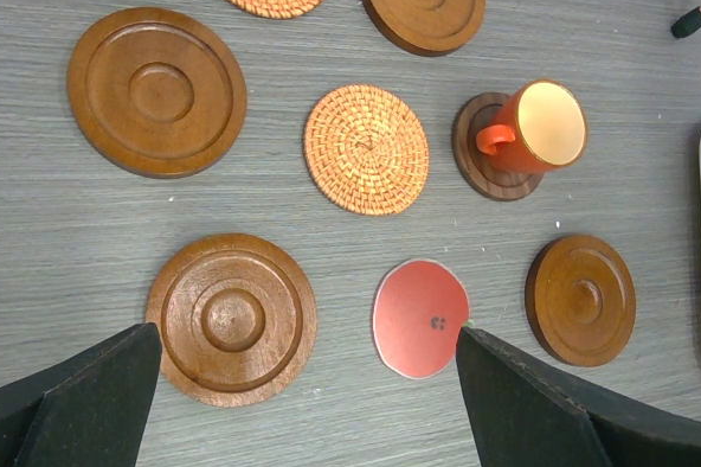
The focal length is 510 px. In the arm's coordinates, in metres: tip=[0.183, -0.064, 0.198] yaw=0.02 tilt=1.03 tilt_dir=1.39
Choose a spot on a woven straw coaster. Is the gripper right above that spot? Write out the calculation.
Woven straw coaster: pixel (366, 142)
Going straight down, the gripper lands at: (215, 335)
Gap right in the picture ~ 0.105 m
Gap up in the picture ~ 0.139 m
Picture right, in the arm's axes = (cos(yaw), sin(yaw)) = (cos(0.02), sin(0.02)) = (1.000, 0.020)
Picture up, in the arm's axes = (-sin(yaw), cos(yaw)) = (-0.020, 1.000)
Move = gap right * picture right + gap up * picture up = 0.105 * (1.000, 0.020) + 0.139 * (-0.020, 1.000) = (0.102, 0.141) m
Goal = tip + move = (0.183, -0.064) + (0.102, 0.141) = (0.285, 0.077) m
Distance to move = sqrt(0.102**2 + 0.141**2) = 0.174 m
Lined up (within 0.02 m)? 0.174 >= 0.02, so no
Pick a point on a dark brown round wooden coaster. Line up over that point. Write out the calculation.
Dark brown round wooden coaster: pixel (158, 85)
Going straight down, the gripper lands at: (215, 335)
Gap right in the picture ~ -0.041 m
Gap up in the picture ~ 0.158 m
Picture right, in the arm's axes = (cos(yaw), sin(yaw)) = (cos(0.02), sin(0.02)) = (1.000, 0.020)
Picture up, in the arm's axes = (-sin(yaw), cos(yaw)) = (-0.020, 1.000)
Move = gap right * picture right + gap up * picture up = -0.041 * (1.000, 0.020) + 0.158 * (-0.020, 1.000) = (-0.044, 0.157) m
Goal = tip + move = (0.183, -0.064) + (-0.044, 0.157) = (0.139, 0.093) m
Distance to move = sqrt((-0.044)**2 + 0.157**2) = 0.163 m
Lined up before the move (within 0.02 m)? 0.163 >= 0.02, so no
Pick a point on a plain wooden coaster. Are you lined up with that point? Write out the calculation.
Plain wooden coaster: pixel (579, 285)
Going straight down, the gripper lands at: (215, 335)
Gap right in the picture ~ 0.299 m
Gap up in the picture ~ 0.042 m
Picture right, in the arm's axes = (cos(yaw), sin(yaw)) = (cos(0.02), sin(0.02)) = (1.000, 0.020)
Picture up, in the arm's axes = (-sin(yaw), cos(yaw)) = (-0.020, 1.000)
Move = gap right * picture right + gap up * picture up = 0.299 * (1.000, 0.020) + 0.042 * (-0.020, 1.000) = (0.298, 0.048) m
Goal = tip + move = (0.183, -0.064) + (0.298, 0.048) = (0.481, -0.016) m
Distance to move = sqrt(0.298**2 + 0.048**2) = 0.302 m
Lined up (within 0.02 m)? 0.302 >= 0.02, so no
